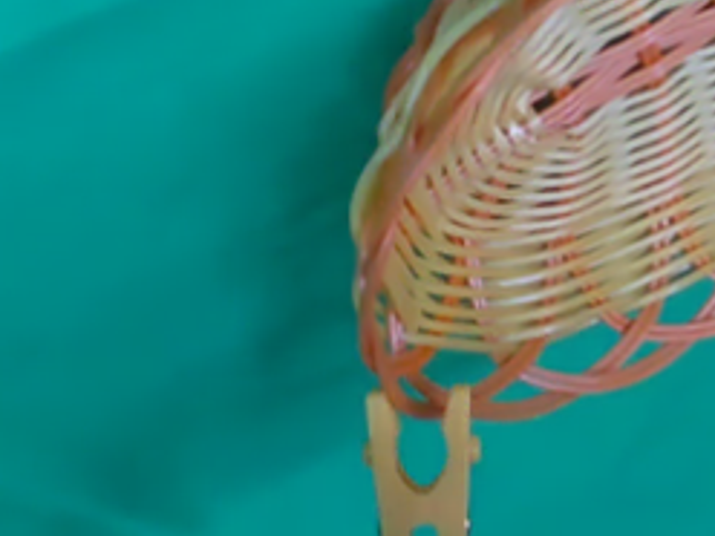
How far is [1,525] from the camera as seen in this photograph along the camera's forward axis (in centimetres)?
32.1

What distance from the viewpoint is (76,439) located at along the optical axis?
0.308m

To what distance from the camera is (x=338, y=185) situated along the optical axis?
0.279 meters

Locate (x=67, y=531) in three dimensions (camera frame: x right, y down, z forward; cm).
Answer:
(-7.2, 6.6, 33.5)

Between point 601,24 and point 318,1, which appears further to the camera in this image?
point 601,24

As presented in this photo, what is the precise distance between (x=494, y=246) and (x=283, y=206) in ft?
0.167

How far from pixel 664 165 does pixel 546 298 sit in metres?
0.042

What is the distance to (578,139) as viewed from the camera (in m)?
0.284

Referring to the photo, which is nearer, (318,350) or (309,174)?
(309,174)

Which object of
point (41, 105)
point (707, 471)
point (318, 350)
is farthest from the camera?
point (707, 471)

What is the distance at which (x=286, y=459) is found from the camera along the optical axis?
0.352 meters

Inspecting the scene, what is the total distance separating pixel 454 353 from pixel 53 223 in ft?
0.324

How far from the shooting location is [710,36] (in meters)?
0.280

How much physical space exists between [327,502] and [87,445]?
8.9 centimetres

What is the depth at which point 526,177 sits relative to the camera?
0.942 feet

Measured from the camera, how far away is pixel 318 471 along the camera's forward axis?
0.364m

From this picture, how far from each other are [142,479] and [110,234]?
91mm

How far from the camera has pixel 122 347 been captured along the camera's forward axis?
0.290 metres

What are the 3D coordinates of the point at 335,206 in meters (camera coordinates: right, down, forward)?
(-0.005, -0.013, 0.283)

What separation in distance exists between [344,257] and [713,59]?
9.4cm

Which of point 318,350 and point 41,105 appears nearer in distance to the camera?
point 41,105

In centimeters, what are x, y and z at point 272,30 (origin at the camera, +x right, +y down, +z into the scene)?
(-1.6, -4.4, 24.0)

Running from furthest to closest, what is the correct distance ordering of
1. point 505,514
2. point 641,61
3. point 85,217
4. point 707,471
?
point 707,471
point 505,514
point 641,61
point 85,217
